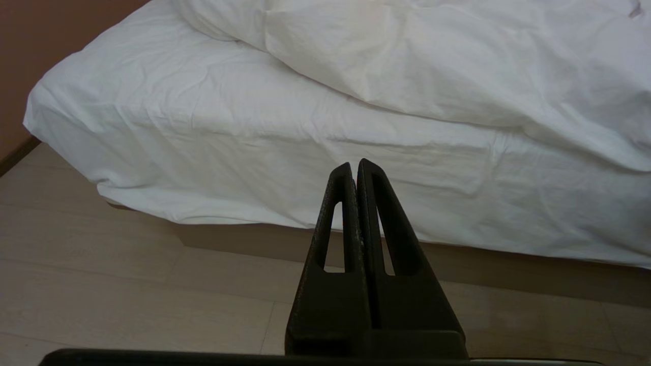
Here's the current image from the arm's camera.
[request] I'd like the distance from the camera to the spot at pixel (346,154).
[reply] approx. 577 mm
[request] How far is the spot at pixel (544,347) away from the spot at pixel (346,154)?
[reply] approx. 716 mm
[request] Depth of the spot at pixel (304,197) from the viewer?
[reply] approx. 654 mm
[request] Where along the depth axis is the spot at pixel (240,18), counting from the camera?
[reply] approx. 657 mm
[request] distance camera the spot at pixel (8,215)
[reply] approx. 1155 mm
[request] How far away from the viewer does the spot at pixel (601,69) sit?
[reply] approx. 477 mm
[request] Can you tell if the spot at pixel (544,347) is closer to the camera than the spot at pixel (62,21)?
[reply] yes
